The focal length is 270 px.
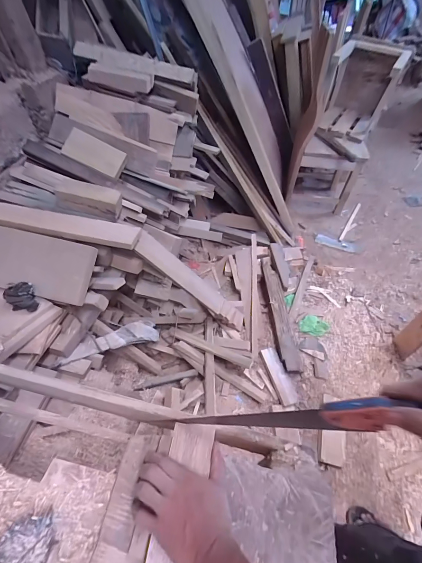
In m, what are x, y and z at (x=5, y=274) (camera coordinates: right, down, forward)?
(-0.635, -0.021, 0.840)

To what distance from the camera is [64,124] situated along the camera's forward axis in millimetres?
1071

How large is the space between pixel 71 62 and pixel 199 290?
1.031 metres

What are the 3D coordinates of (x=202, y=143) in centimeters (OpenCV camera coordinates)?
(-4.4, -72.5, 142.6)

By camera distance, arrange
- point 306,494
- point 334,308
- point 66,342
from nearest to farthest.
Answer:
point 306,494 → point 66,342 → point 334,308

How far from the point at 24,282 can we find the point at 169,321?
24.99 inches

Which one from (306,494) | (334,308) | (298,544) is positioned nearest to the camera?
(298,544)

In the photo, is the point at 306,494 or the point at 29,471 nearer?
the point at 306,494

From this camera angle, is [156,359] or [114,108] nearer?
[114,108]

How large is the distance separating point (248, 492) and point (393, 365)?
1.279 meters

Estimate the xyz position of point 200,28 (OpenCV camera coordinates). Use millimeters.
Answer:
(-39, -923, 993)

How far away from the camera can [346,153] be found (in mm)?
2012

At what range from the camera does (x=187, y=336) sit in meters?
1.281

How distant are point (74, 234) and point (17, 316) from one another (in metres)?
0.299

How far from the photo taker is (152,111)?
1111 millimetres

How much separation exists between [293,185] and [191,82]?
1567mm

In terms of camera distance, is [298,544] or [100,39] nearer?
[298,544]

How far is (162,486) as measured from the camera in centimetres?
40.8

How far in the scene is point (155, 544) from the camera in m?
0.390

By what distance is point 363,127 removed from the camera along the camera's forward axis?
2235 mm

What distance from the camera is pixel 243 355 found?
1.148 metres

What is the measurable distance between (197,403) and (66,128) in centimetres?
119.4

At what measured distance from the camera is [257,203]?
178.3cm
